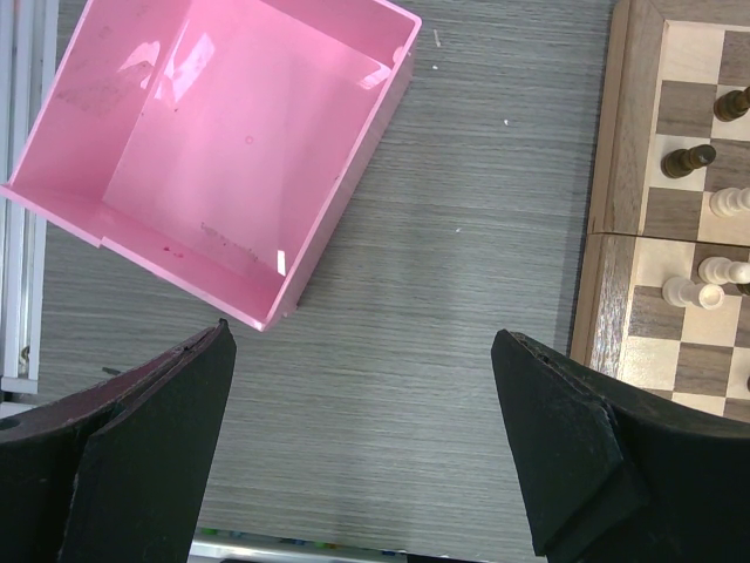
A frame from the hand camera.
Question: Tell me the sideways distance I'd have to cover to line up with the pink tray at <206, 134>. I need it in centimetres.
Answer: left by 10.2 cm

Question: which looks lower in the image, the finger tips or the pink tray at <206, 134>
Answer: the finger tips

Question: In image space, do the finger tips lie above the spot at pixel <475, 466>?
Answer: yes

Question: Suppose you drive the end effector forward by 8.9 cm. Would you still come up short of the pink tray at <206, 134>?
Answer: yes

